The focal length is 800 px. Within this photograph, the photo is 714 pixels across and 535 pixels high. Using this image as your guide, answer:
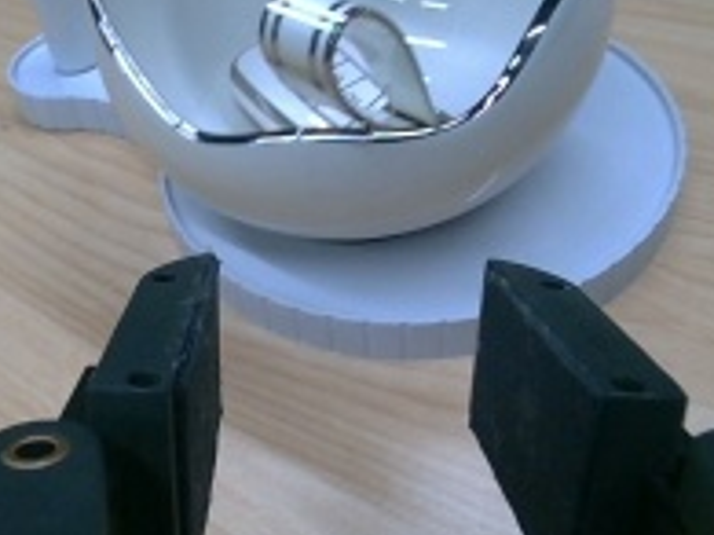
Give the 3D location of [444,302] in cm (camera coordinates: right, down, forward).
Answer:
(2.3, 0.9, 21.5)

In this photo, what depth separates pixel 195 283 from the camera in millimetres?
98

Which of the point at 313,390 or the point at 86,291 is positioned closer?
the point at 313,390

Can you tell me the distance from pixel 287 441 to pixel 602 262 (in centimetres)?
9.8

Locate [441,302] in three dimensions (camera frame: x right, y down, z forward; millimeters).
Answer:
(22, 9, 215)

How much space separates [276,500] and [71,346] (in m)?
0.083

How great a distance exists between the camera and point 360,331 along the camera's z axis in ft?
0.705

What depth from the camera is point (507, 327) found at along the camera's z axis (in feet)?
0.322

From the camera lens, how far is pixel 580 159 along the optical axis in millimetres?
253

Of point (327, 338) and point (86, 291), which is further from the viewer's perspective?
point (86, 291)

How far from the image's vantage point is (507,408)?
0.321 ft

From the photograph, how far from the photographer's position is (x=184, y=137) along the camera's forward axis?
0.604 ft

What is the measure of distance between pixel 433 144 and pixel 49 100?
0.608 feet

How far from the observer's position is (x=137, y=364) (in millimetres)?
78

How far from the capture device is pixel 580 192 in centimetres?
24.3

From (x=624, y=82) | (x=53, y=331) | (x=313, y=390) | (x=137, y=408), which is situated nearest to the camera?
(x=137, y=408)

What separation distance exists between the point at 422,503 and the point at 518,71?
0.333 feet
